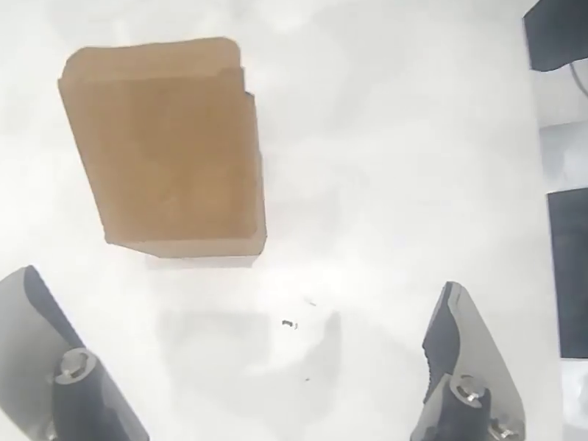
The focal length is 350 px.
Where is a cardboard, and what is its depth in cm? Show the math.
Pixel: (165, 129)
Edges: (81, 158), (257, 145)
Apparent size = √((257 − 81)² + (158 − 145)²) = 176 px
Physical size ≈ 8.6 cm
Distance from the camera = focal length × physical size / apparent size = 350 × 8.6 / 176 = 17.1 cm
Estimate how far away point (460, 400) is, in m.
0.077
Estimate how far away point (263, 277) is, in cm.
26.8
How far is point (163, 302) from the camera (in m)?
0.266
